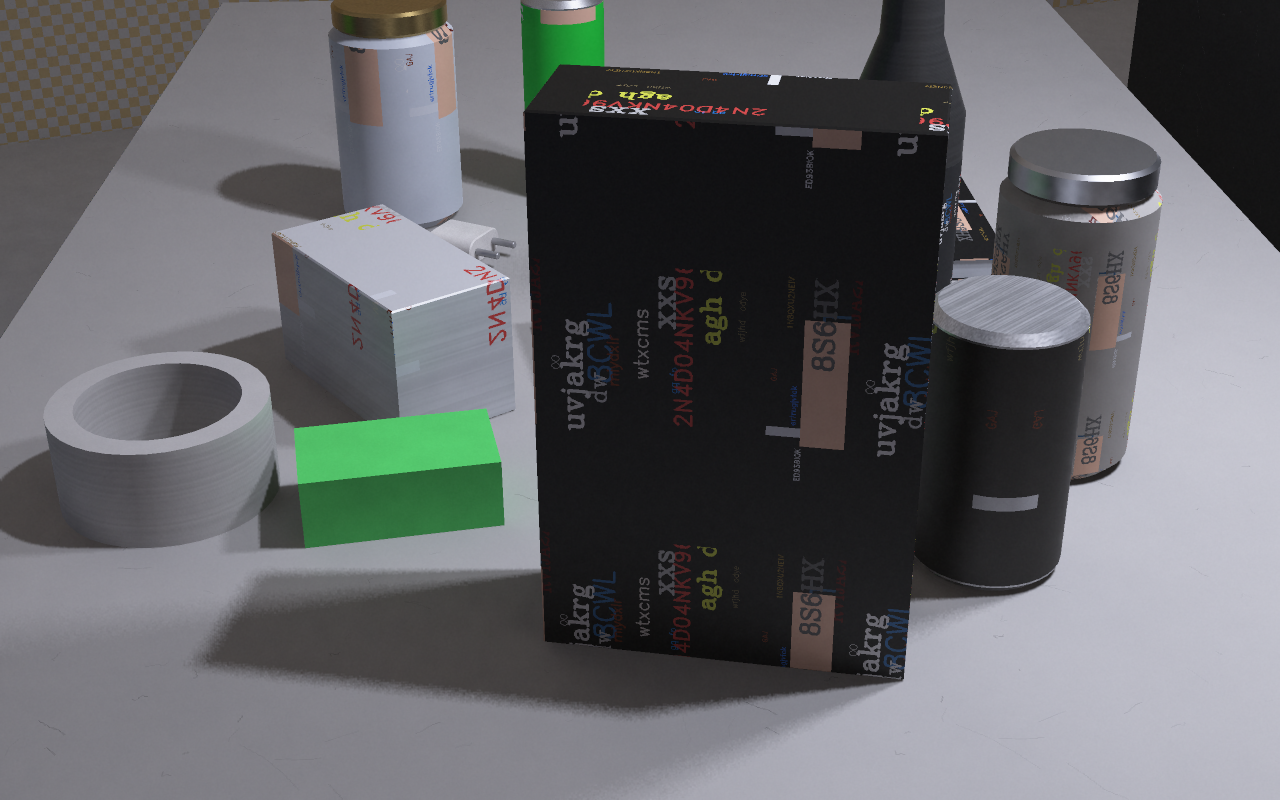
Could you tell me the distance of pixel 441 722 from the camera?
663 mm

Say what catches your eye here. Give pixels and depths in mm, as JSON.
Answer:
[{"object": "box", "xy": [732, 359], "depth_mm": 632}, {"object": "charger", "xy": [472, 238], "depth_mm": 1046}]

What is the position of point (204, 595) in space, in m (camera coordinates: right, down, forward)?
(-0.187, 0.084, 0.740)

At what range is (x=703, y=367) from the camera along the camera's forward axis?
2.087 ft

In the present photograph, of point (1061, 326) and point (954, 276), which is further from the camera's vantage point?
point (954, 276)

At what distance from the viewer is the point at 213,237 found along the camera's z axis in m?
1.093

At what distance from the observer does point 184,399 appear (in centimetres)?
83.8

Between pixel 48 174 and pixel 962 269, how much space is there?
9.396ft

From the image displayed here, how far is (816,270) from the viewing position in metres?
0.610

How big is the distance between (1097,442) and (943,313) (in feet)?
0.494

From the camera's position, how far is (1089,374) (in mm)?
789

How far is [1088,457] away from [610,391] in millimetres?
276

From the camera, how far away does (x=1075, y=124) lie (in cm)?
127.5

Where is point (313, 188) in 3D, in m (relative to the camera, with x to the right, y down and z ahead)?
(-0.221, -0.143, 1.168)

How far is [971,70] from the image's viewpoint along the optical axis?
1.393 metres

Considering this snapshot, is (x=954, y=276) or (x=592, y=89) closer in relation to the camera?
(x=592, y=89)

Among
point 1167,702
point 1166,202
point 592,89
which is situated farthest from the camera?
point 1166,202

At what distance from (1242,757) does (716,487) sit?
0.721ft
